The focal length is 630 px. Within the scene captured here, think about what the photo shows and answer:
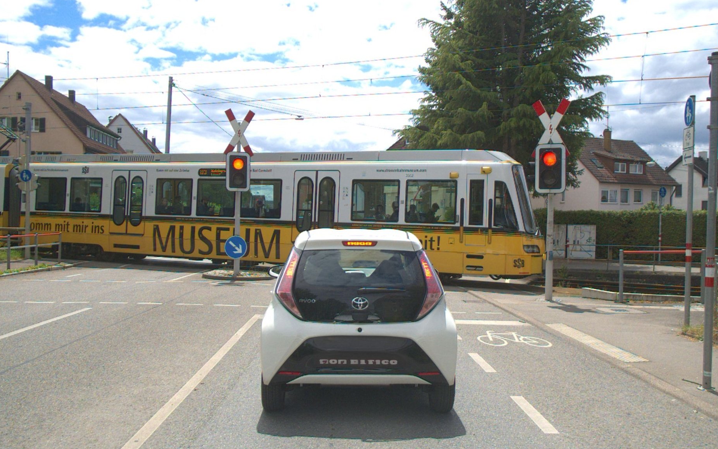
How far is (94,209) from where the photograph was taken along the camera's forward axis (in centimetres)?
2237

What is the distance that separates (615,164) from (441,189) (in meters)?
47.5

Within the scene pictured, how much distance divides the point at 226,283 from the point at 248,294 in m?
3.17

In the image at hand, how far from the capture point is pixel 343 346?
4.93 metres

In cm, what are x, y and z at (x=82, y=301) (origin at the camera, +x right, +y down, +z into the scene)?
(-529, 140, 1203)

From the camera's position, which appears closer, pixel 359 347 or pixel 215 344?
pixel 359 347

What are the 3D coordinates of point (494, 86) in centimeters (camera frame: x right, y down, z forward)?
(580, -566, 2697)

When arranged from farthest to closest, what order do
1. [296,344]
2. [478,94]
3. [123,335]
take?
[478,94], [123,335], [296,344]

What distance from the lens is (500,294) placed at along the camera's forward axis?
14.9m

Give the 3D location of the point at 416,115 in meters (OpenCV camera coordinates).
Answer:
(2.54, -4.61, 27.79)

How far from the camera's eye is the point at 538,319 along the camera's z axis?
10.6m

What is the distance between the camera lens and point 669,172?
7202cm

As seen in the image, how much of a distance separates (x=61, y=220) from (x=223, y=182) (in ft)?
23.1

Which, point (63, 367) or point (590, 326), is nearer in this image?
point (63, 367)

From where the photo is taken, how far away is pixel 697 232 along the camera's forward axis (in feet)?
81.7

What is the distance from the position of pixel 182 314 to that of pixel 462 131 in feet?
58.0

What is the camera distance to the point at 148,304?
1162 centimetres

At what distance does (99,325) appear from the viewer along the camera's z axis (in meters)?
9.24

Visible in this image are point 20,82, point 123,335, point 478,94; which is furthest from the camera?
point 20,82

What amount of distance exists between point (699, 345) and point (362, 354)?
556 centimetres

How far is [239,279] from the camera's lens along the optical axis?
16.8 meters

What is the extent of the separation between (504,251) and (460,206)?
2475 mm

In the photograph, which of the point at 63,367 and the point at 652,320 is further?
the point at 652,320
